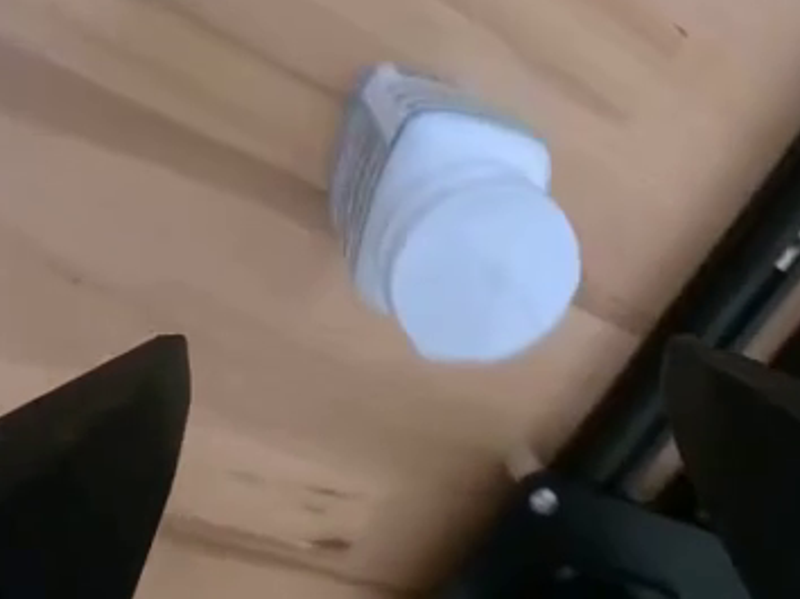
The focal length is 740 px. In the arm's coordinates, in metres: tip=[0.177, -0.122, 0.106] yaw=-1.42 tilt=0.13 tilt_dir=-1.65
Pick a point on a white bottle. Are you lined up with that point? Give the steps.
White bottle: at (457, 236)
Where the gripper would land: (393, 254)
Error right in the picture ≈ 0.013 m
Error up in the picture ≈ 0.003 m
Picture right, in the arm's axes = (cos(yaw), sin(yaw)) = (cos(-1.42), sin(-1.42)) = (0.150, -0.989)
Picture up, in the arm's axes = (-sin(yaw), cos(yaw)) = (0.989, 0.150)
Move = error right × picture right + error up × picture up = 0.013 × (0.150, -0.989) + 0.003 × (0.989, 0.150) = (0.005, -0.012) m
New position = tip + move = (0.177, -0.122) + (0.005, -0.012) = (0.182, -0.134) m
Length of the move = √(0.005² + (-0.012)²) = 0.013 m
Lined up (within 0.02 m)? 0.013 < 0.02, so yes
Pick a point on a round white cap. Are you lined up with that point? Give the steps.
Round white cap: at (484, 276)
Where the gripper would land: (393, 254)
Error right in the picture ≈ 0.018 m
Error up in the picture ≈ -0.005 m
Picture right, in the arm's axes = (cos(yaw), sin(yaw)) = (cos(-1.42), sin(-1.42)) = (0.150, -0.989)
Picture up, in the arm's axes = (-sin(yaw), cos(yaw)) = (0.989, 0.150)
Move = error right × picture right + error up × picture up = 0.018 × (0.150, -0.989) + (-0.005) × (0.989, 0.150) = (-0.002, -0.019) m
New position = tip + move = (0.177, -0.122) + (-0.002, -0.019) = (0.175, -0.141) m
Length of the move = √((-0.002)² + (-0.019)²) = 0.019 m
Lined up (within 0.02 m)? 0.019 < 0.02, so yes
